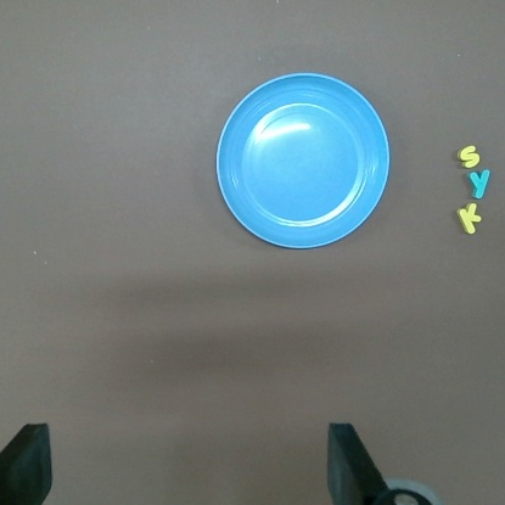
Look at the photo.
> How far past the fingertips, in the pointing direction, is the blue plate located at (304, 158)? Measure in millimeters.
407
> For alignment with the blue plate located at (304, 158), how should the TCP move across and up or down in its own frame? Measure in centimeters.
10.9 right; 14.2 up
